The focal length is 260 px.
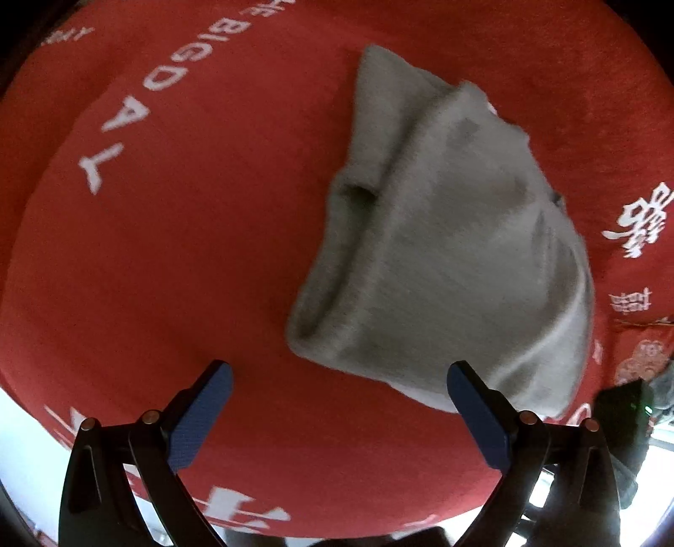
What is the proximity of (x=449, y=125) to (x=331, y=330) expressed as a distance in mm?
148

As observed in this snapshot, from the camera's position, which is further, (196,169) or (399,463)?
(399,463)

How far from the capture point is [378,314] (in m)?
0.123

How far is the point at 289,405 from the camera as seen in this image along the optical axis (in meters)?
0.118

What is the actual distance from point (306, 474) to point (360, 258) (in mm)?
126

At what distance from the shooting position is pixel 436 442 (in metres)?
0.148

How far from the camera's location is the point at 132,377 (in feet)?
0.313

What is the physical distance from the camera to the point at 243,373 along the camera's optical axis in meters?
0.113

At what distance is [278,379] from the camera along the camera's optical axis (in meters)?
0.118

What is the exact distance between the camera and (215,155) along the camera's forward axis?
0.100 metres

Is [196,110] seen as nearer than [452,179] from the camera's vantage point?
Yes

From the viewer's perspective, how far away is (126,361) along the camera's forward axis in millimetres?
94

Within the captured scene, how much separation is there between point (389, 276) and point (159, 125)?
0.452ft

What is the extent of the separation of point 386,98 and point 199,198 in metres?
0.120

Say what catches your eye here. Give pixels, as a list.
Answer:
- red printed cloth [189, 252]
- folded grey garment [455, 269]

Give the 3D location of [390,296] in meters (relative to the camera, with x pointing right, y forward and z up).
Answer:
(0.026, 0.125, -0.005)

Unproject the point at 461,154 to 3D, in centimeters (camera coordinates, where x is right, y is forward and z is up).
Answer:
(8.0, 13.8, 8.5)
